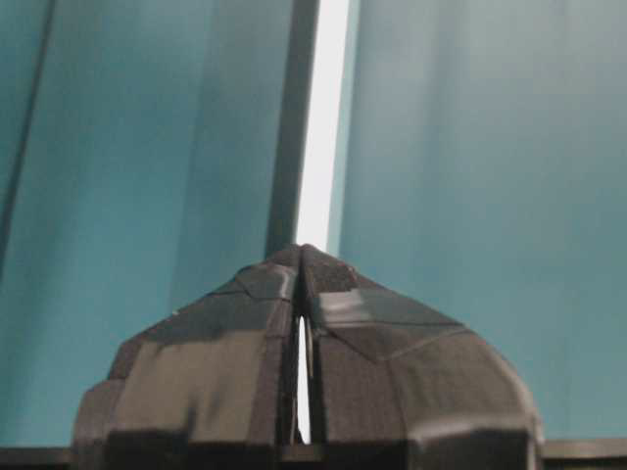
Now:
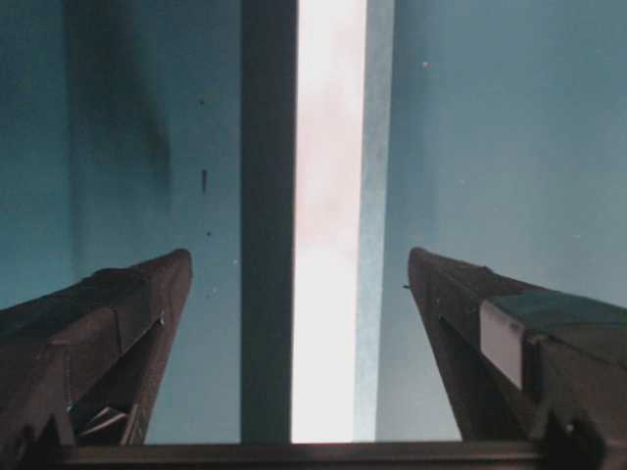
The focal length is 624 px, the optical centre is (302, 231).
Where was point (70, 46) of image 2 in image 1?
[184, 206]
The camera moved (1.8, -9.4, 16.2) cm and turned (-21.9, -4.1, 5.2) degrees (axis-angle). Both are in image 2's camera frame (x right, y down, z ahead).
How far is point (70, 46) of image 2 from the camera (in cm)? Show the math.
Same point in image 1: (184, 206)
Lens distortion: small
Corrected for the turn = (184, 206) rotated by (21.9, 4.1, -5.2) degrees = (208, -37)
Parallax in x = 208 - 70 = 138 px
Pixels from centre = 208 - 302 = -94 px
Depth = (focal length * move right - pixels from centre * move ahead) / parallax = (624 * 1.8 - (-94) * 16.2) / 138 = (1123.2 - (-1522.8)) / 138 = 2646 / 138 = 19.2 cm
